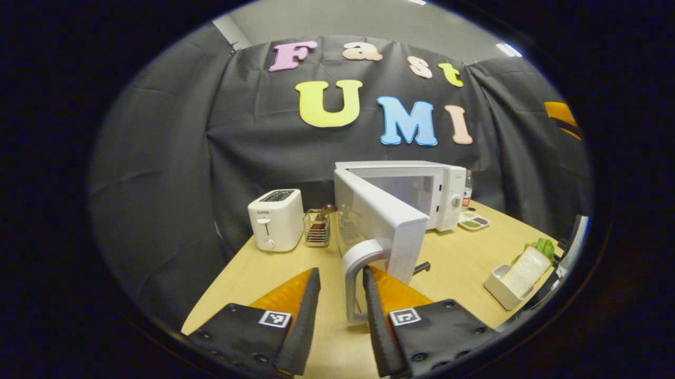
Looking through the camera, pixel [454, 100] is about 778 mm away.
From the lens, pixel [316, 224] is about 515 mm away.
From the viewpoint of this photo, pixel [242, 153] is 708 mm away.
